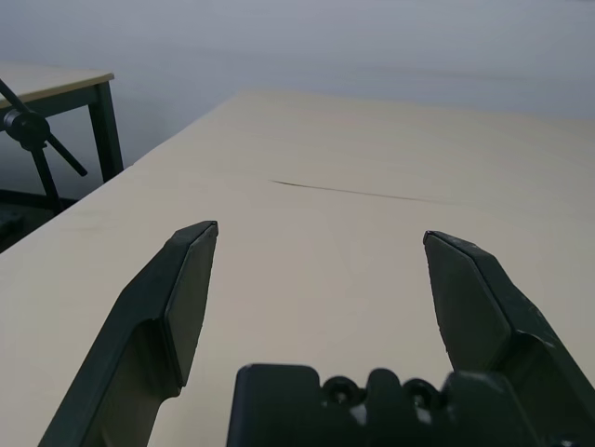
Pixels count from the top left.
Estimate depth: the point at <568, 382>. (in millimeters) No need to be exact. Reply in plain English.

Its depth is about 66 millimeters.

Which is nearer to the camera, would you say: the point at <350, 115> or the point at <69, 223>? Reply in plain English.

That's the point at <69, 223>.

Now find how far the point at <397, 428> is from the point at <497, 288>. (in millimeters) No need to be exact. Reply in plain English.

Looks like 46 millimeters.

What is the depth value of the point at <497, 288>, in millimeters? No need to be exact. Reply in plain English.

Roughly 86 millimeters from the viewpoint.

